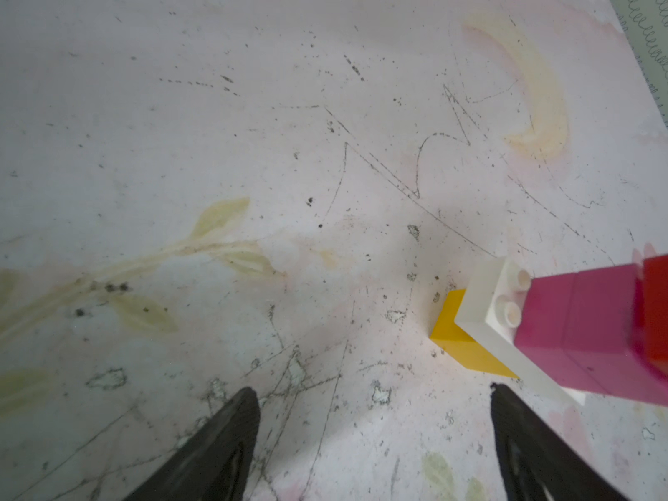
**Would the yellow brick remain out ahead of the end effector after it moves 21 millimeters forward? Write 1 for yes and 0 for no.**
1

**gripper to the yellow brick: go left or go right?**
right

